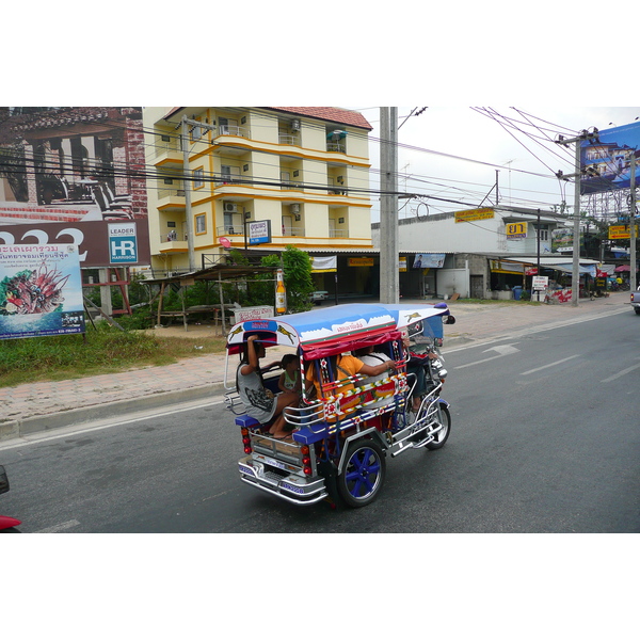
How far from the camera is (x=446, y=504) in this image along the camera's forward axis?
462cm

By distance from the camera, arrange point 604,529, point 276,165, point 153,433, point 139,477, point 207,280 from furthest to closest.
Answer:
point 276,165, point 207,280, point 153,433, point 139,477, point 604,529

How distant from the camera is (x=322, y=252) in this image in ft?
91.9

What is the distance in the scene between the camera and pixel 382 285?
13312mm

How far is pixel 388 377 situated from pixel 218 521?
6.70ft

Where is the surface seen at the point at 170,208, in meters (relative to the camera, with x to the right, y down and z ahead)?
(-10.20, -7.58, 34.12)

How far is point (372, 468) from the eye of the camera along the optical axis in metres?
4.70

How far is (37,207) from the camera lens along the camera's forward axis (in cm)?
3434

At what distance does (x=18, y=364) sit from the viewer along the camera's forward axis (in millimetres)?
10664

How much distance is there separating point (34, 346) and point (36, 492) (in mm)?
7682

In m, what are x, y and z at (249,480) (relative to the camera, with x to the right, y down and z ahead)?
(-0.67, 1.51, 4.73)

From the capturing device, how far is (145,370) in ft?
36.2

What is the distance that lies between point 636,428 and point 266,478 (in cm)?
508

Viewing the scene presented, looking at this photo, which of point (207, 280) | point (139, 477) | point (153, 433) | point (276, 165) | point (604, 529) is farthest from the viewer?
point (276, 165)

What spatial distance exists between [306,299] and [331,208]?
54.1ft

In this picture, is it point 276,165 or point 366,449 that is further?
point 276,165

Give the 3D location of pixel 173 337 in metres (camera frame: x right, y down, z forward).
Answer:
(-4.56, 0.55, 15.59)

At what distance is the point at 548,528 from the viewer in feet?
13.5

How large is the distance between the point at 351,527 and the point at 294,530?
1.57 feet

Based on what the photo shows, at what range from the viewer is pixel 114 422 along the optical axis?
25.3 ft

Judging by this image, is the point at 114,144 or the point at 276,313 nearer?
the point at 276,313

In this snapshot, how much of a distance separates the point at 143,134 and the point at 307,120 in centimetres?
1310

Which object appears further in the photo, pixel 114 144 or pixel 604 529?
pixel 114 144
